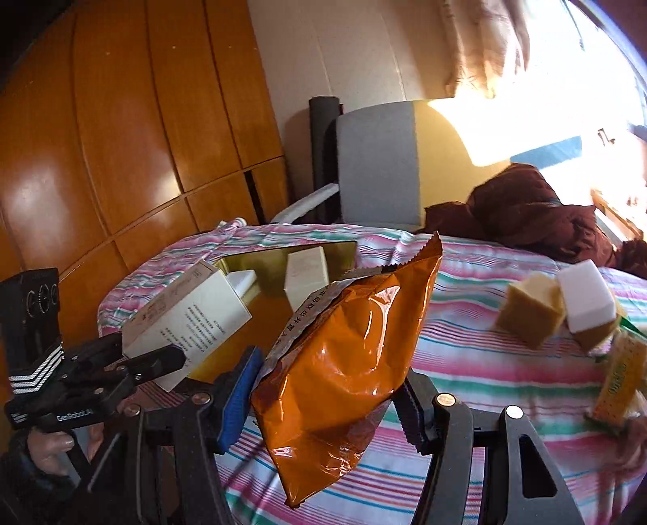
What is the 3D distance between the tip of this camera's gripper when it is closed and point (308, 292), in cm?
16.3

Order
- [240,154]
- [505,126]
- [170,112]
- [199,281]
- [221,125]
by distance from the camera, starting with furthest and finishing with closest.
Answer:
[240,154], [221,125], [170,112], [505,126], [199,281]

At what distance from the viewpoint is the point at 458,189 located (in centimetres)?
80.4

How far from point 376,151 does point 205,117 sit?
83.0 centimetres

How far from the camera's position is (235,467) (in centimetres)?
17.4

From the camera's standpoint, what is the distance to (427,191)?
0.88 meters

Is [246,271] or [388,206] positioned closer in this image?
[246,271]

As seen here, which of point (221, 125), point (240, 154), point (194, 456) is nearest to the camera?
point (194, 456)

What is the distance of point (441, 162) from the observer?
799 millimetres

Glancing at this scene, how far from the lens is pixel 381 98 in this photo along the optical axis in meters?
0.98

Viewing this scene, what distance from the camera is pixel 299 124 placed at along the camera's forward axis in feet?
4.17

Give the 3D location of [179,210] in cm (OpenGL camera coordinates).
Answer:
(-62.1, 32.2, -92.3)

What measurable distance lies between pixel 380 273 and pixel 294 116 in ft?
5.02

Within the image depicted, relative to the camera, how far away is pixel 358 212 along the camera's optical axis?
1084 millimetres

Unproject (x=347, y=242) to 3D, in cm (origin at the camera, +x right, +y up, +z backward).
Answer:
(3.9, 6.3, -38.0)

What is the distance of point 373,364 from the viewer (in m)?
0.09

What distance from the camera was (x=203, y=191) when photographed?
1.01 metres

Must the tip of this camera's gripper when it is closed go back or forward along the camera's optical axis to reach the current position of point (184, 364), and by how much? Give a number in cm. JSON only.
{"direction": "forward", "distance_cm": 2.9}

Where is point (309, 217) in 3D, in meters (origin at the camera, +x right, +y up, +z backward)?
(-0.070, 0.352, -1.277)

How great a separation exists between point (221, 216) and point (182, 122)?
1.720 feet

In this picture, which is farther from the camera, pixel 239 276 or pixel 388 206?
pixel 388 206

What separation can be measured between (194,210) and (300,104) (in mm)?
872

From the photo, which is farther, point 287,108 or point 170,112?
point 287,108

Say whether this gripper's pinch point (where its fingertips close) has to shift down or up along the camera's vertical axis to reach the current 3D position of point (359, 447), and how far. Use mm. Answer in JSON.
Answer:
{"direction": "down", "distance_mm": 31}

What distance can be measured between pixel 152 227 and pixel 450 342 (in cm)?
105.6

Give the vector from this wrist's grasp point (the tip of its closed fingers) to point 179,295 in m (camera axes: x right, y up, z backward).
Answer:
(-0.102, 0.028, -0.026)

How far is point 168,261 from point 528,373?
898 mm
